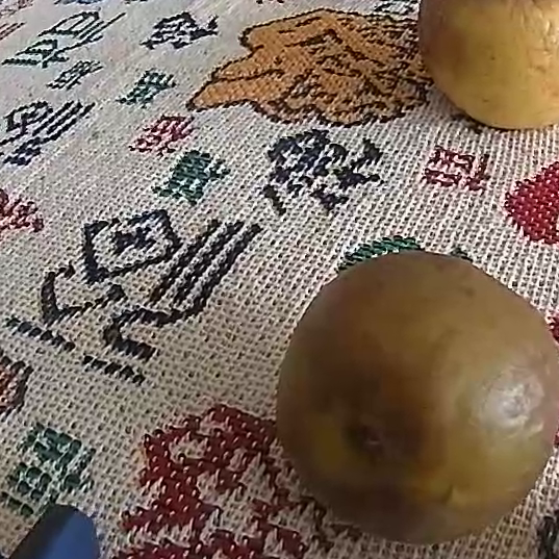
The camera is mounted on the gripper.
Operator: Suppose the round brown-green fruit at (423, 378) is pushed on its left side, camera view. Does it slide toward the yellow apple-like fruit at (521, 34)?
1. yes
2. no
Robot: 1. yes
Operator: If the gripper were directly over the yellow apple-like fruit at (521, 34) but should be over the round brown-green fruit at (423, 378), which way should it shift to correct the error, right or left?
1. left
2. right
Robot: 1. left
